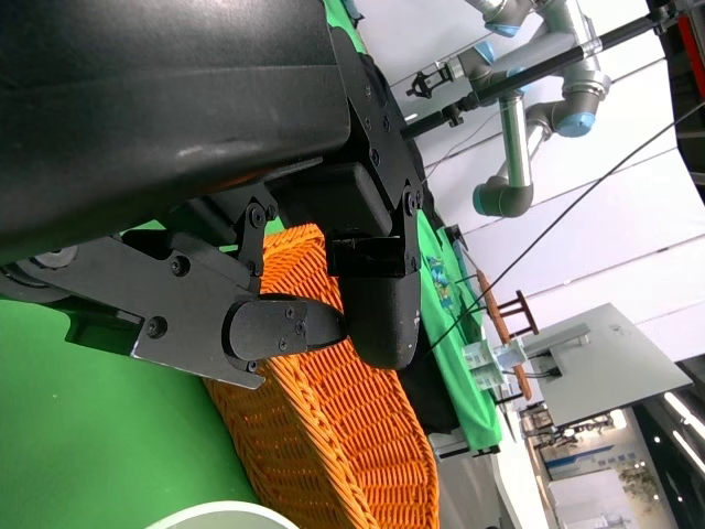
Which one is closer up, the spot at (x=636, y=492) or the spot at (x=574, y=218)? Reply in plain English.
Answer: The spot at (x=574, y=218) is nearer the lens.
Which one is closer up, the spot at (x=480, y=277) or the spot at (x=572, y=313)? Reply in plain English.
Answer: The spot at (x=480, y=277) is nearer the lens.
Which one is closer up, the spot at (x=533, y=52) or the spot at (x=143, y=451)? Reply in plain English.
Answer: The spot at (x=143, y=451) is nearer the lens.
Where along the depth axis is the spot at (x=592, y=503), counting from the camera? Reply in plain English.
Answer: About 14.5 feet.
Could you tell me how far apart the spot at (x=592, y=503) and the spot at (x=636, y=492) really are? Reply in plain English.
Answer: About 1.4 feet apart.
